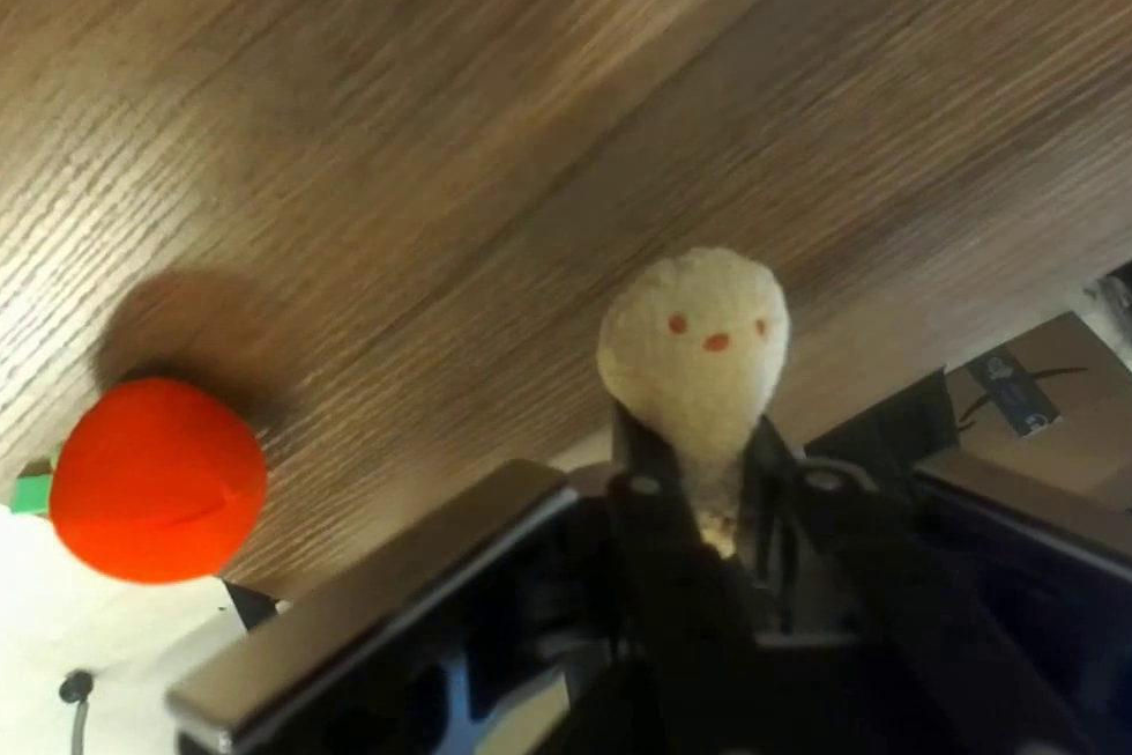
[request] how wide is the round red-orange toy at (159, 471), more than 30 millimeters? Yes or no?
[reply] yes
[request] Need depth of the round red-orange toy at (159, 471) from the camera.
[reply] 8 inches
